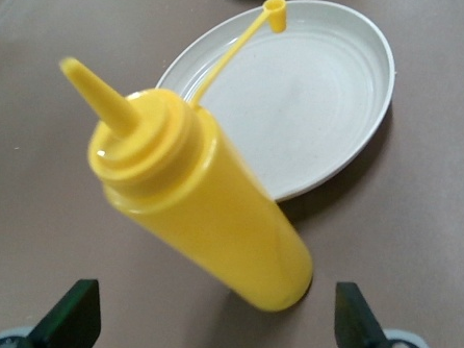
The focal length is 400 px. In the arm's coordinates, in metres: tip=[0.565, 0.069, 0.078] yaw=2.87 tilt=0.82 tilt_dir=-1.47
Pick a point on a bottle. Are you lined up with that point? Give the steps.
Bottle: at (199, 196)
Going straight down, the gripper lands at: (282, 329)
Gap right in the picture ≈ 0.014 m (measured in the arm's xy plane; from this camera angle, the point appears left of the landing spot)
Gap up in the picture ≈ 0.015 m
Picture right, in the arm's axes = (cos(yaw), sin(yaw)) = (cos(2.87), sin(2.87)) = (-0.963, 0.268)
Picture up, in the arm's axes = (-sin(yaw), cos(yaw)) = (-0.268, -0.963)
Move = gap right · picture right + gap up · picture up = 0.014 · (-0.963, 0.268) + 0.015 · (-0.268, -0.963) = (-0.018, -0.011) m
New position = tip + move = (0.565, 0.069) + (-0.018, -0.011) = (0.547, 0.058) m
Distance to move = √((-0.018)² + (-0.011)²) = 0.021 m
Lined up (within 0.02 m)? 0.021 ≥ 0.02, so no
